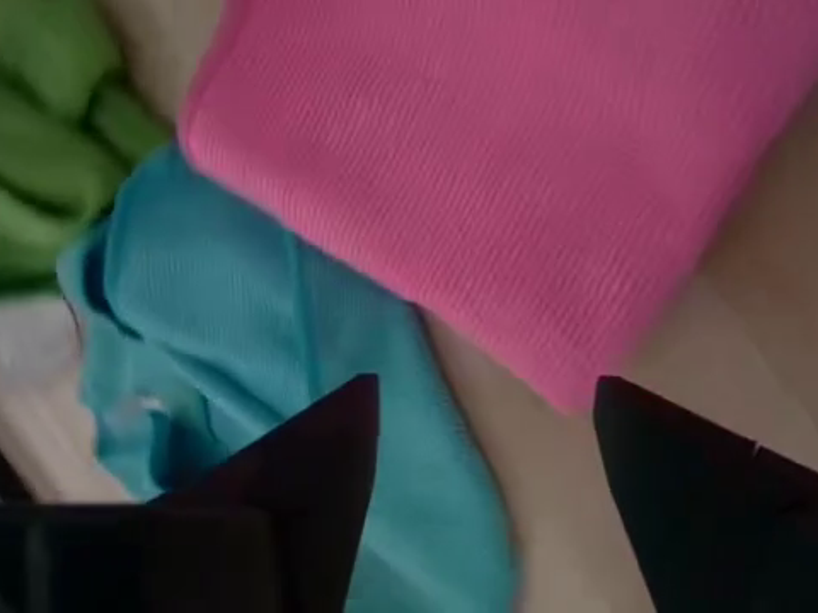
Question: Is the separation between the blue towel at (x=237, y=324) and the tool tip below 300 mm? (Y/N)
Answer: Y.

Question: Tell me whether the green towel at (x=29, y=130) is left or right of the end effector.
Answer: Left.

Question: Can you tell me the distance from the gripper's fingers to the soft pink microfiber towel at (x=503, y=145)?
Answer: Around 6 cm.

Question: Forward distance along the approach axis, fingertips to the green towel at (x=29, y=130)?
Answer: Around 11 cm.

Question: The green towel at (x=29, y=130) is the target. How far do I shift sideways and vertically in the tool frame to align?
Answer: Left 17 cm, then up 5 cm.

